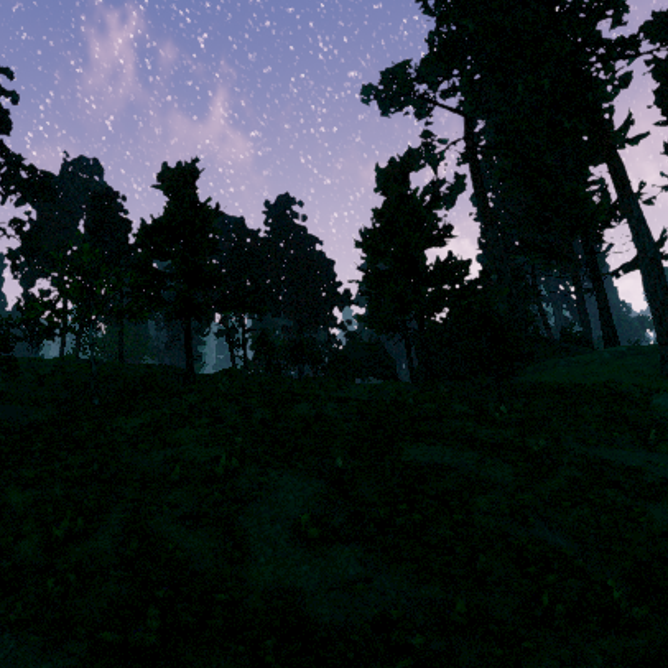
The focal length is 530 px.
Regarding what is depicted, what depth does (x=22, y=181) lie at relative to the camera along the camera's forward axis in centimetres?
5027

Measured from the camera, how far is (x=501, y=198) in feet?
265

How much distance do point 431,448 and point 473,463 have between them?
1.24 meters

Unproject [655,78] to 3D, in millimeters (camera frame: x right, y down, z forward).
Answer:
(37027, -29979, 65314)

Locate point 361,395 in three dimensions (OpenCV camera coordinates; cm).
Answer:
(113, 290, 2537)

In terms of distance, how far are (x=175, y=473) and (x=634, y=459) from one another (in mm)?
15255

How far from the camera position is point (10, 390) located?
89.1 feet

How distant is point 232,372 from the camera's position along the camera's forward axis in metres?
36.0

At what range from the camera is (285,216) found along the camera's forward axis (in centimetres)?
7056

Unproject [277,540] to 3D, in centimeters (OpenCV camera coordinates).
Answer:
(-125, 432, 1117)

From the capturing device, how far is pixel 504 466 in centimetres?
1683

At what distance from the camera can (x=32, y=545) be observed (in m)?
10.2

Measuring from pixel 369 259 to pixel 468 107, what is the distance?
2057 cm

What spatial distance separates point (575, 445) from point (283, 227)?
57936mm

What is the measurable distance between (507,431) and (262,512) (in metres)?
11.0

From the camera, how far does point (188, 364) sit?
97.3 ft

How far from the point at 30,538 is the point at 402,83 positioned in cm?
6473

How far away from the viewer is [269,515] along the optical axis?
1189 cm
